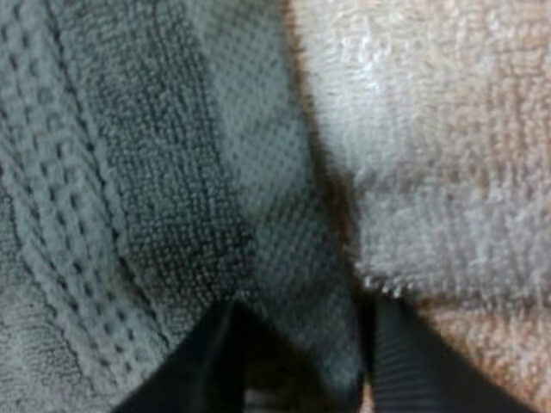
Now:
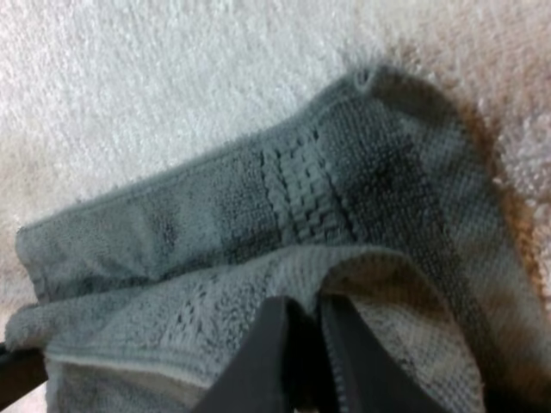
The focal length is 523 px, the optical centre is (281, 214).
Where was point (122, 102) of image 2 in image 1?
out of view
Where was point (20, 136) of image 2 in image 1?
out of view
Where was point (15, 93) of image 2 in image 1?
out of view
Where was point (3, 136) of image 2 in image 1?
out of view
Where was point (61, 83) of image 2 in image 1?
out of view
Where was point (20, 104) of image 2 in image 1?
out of view
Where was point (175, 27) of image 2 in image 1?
out of view
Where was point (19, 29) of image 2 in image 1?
out of view
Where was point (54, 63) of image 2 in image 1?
out of view
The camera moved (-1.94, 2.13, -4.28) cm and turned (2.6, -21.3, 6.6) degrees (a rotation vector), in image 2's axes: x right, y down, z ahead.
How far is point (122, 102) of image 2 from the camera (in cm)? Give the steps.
In image 1: out of view, so can't triangulate
Depth ≈ 24.2 cm
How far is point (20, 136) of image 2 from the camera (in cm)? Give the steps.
In image 1: out of view, so can't triangulate
Depth ≈ 30.5 cm
